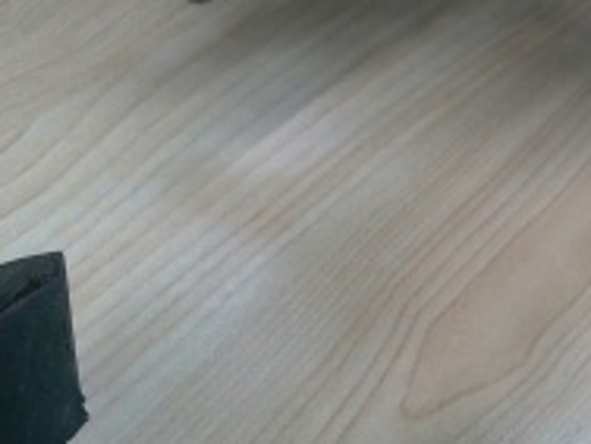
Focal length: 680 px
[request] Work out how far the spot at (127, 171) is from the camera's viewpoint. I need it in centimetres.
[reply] approx. 19.0 centimetres
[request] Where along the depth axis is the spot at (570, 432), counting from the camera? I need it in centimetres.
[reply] approx. 15.1 centimetres
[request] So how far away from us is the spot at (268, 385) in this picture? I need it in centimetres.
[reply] approx. 15.6 centimetres
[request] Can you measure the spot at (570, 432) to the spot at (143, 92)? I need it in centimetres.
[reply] approx. 14.9 centimetres
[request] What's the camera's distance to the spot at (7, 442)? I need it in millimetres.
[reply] approx. 75 millimetres
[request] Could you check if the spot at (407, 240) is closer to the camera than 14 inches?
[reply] yes
